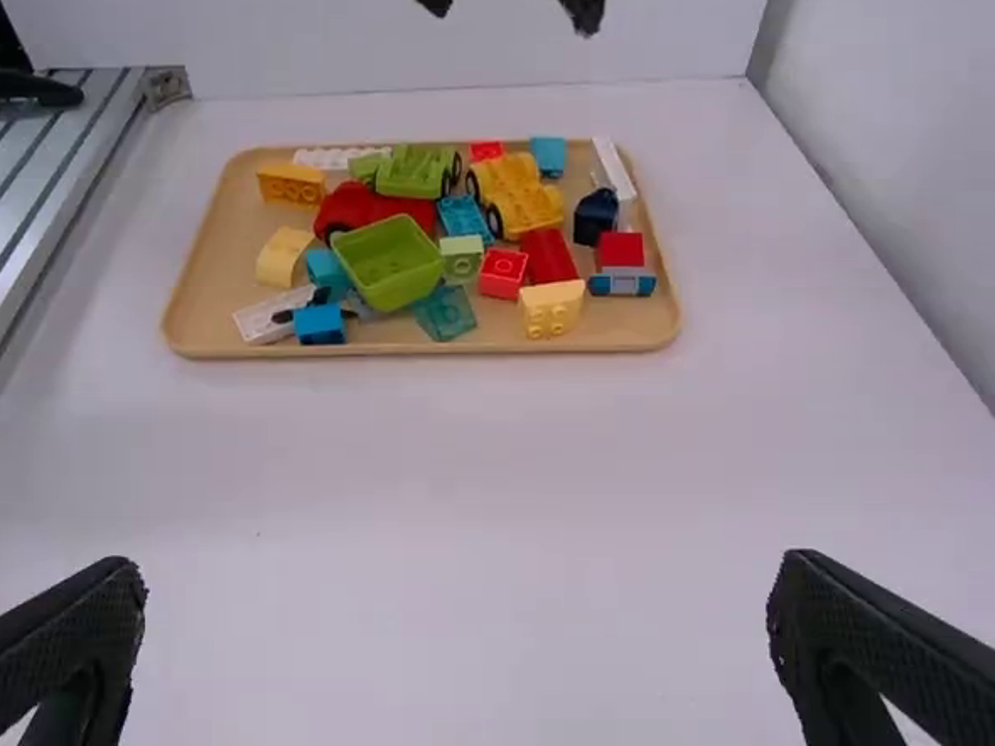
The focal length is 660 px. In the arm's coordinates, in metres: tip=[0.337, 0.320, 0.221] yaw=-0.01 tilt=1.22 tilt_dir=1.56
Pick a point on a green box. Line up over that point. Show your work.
Green box: at (390, 257)
Where the gripper would land: below the image
Offset right in the image ≈ -0.054 m
Offset up in the image ≈ 0.357 m
Image right, in the arm's axes = (cos(yaw), sin(yaw)) = (cos(-0.01), sin(-0.01)) = (1.000, -0.010)
Image up, in the arm's axes = (-sin(yaw), cos(yaw)) = (0.010, 1.000)
Move = offset right × image right + offset up × image up = -0.054 × (1.000, -0.010) + 0.357 × (0.010, 1.000) = (-0.050, 0.358) m
New position = tip + move = (0.337, 0.320) + (-0.050, 0.358) = (0.287, 0.678) m
Distance to move = √((-0.050)² + 0.358²) = 0.361 m
Lined up before the move (within 0.02 m)? 0.361 ≥ 0.02, so no
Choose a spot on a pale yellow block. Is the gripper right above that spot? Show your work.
Pale yellow block: at (280, 255)
Where the gripper would land: below the image
Offset right in the image ≈ -0.139 m
Offset up in the image ≈ 0.364 m
Image right, in the arm's axes = (cos(yaw), sin(yaw)) = (cos(-0.01), sin(-0.01)) = (1.000, -0.010)
Image up, in the arm's axes = (-sin(yaw), cos(yaw)) = (0.010, 1.000)
Move = offset right × image right + offset up × image up = -0.139 × (1.000, -0.010) + 0.364 × (0.010, 1.000) = (-0.135, 0.365) m
New position = tip + move = (0.337, 0.320) + (-0.135, 0.365) = (0.202, 0.685) m
Distance to move = √((-0.135)² + 0.365²) = 0.389 m
Lined up (within 0.02 m)? 0.389 ≥ 0.02, so no
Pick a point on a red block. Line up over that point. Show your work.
Red block: at (501, 274)
Where the gripper would land: below the image
Offset right in the image ≈ 0.030 m
Offset up in the image ≈ 0.342 m
Image right, in the arm's axes = (cos(yaw), sin(yaw)) = (cos(-0.01), sin(-0.01)) = (1.000, -0.010)
Image up, in the arm's axes = (-sin(yaw), cos(yaw)) = (0.010, 1.000)
Move = offset right × image right + offset up × image up = 0.030 × (1.000, -0.010) + 0.342 × (0.010, 1.000) = (0.033, 0.342) m
New position = tip + move = (0.337, 0.320) + (0.033, 0.342) = (0.370, 0.662) m
Distance to move = √(0.033² + 0.342²) = 0.344 m
Lined up before the move (within 0.02 m)? 0.344 ≥ 0.02, so no
